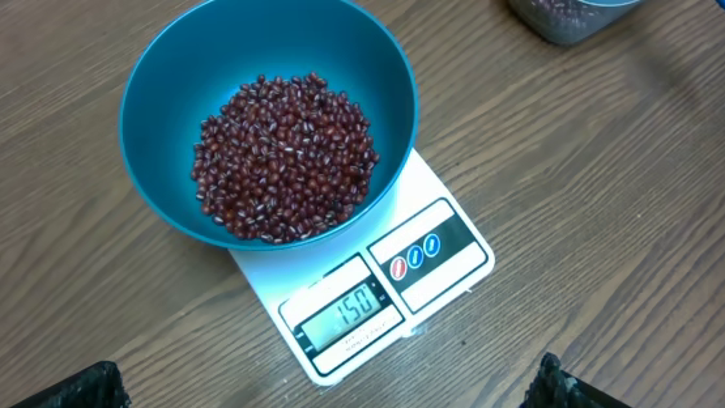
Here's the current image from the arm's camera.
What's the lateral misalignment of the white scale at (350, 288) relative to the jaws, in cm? Just about 1.2 centimeters to the right.
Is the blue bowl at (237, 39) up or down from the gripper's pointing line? It's up.
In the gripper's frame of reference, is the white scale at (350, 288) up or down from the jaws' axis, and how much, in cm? The gripper should go 8.7 centimeters down.
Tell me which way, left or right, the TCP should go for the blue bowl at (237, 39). Left, judging by the image.
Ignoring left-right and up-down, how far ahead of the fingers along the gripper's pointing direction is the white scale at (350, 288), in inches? 6.9 inches in the pointing direction.
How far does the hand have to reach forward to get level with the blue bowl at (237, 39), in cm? 24.2 centimeters in the pointing direction.
